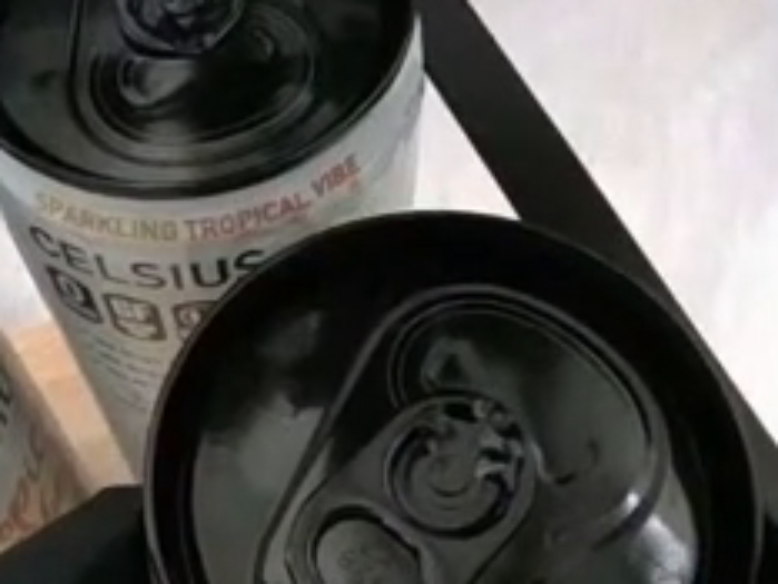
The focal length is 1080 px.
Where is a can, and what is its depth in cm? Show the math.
Position in the image: (181, 1)
Endpoints: (4, 210), (413, 5)
Size in pixels = √((413 - 4)² + (210 - 5)²) = 457 px
Real size ≈ 5.0 cm
Depth = focal length · real size / size in pixels = 1080 · 5.0 / 457 = 11.8 cm
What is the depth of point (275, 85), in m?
0.113
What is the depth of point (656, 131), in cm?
35.0
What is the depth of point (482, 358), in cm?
9.6
